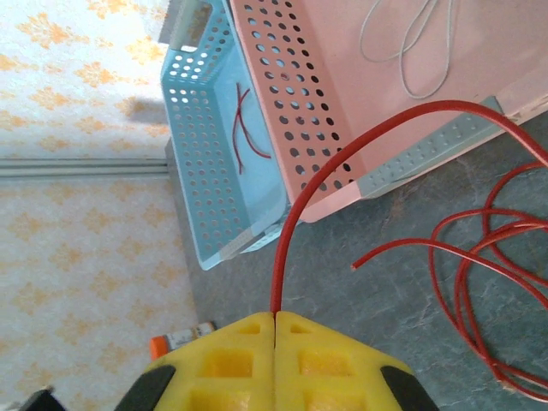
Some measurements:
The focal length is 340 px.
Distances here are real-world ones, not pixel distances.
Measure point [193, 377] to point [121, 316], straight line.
72.0 centimeters
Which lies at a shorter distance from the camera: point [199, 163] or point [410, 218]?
Point [410, 218]
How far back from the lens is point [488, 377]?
21.8 centimeters
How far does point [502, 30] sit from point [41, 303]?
77.4 centimeters
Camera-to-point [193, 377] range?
6.0 centimeters
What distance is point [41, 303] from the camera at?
62.3 centimeters
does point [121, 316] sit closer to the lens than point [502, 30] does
Nope
